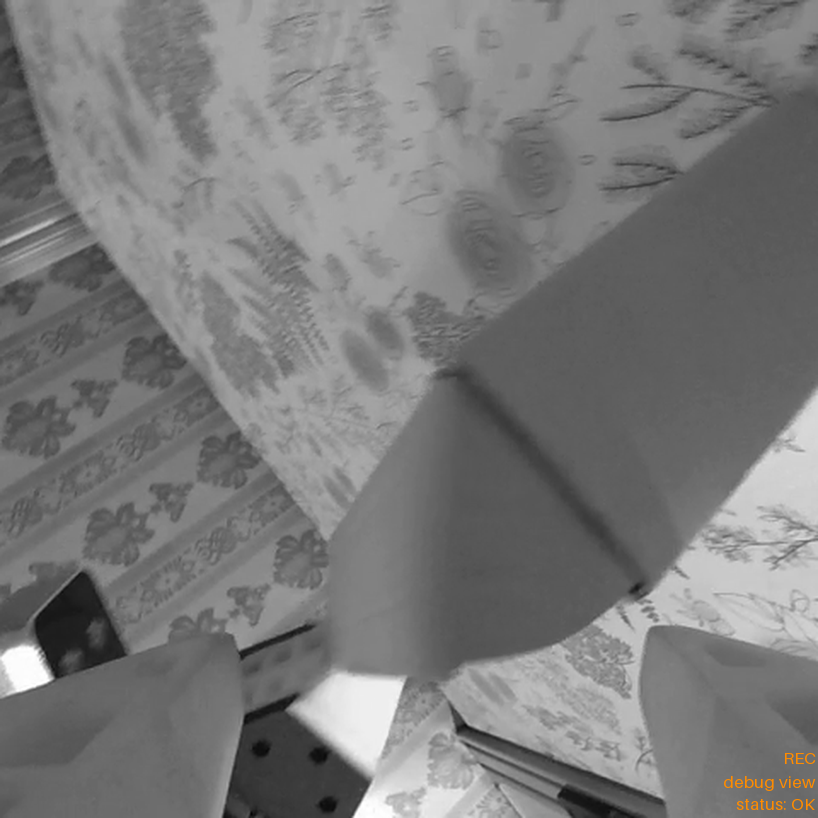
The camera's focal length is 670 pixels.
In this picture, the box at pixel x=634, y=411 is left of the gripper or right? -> Right.
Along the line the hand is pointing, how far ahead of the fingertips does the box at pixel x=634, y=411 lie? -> 1.3 cm.
